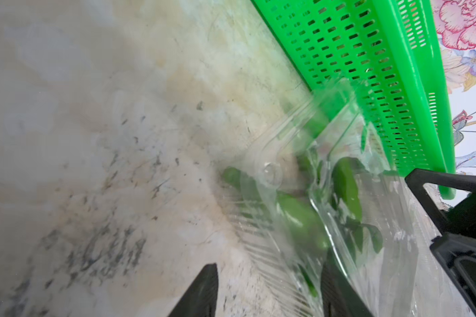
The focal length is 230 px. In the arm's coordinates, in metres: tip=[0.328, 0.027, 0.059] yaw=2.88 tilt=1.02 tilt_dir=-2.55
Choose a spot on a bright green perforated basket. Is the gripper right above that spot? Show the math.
Bright green perforated basket: pixel (354, 39)
Going straight down, the gripper lands at: (203, 257)
Offset right in the image ≈ 0.072 m
Offset up in the image ≈ 0.139 m
Image right, in the arm's axes = (cos(yaw), sin(yaw)) = (cos(2.88), sin(2.88)) = (-0.966, 0.259)
Image up, in the arm's axes = (-sin(yaw), cos(yaw)) = (-0.259, -0.966)
Move = offset right × image right + offset up × image up = 0.072 × (-0.966, 0.259) + 0.139 × (-0.259, -0.966) = (-0.106, -0.116) m
Target = tip + move = (0.328, 0.027) + (-0.106, -0.116) = (0.222, -0.089) m
Length of the move = √((-0.106)² + (-0.116)²) = 0.157 m
Lined up (within 0.02 m)? 0.157 ≥ 0.02, so no
